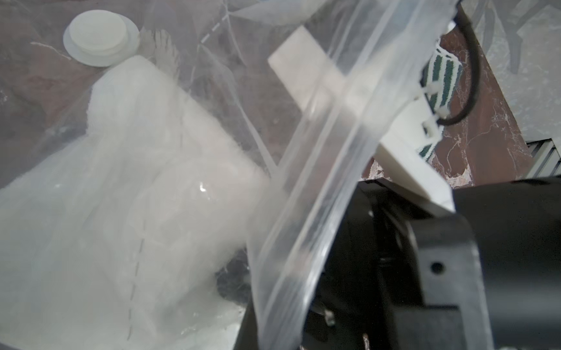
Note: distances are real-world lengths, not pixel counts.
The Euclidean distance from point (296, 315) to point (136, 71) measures 8.1 in.
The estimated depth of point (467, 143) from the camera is 14.6 in.
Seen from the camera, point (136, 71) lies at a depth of 6.9 in.
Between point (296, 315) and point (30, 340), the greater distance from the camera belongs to point (30, 340).
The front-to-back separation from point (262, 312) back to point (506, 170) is 13.0 in.
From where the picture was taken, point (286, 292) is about 3.1 in away.
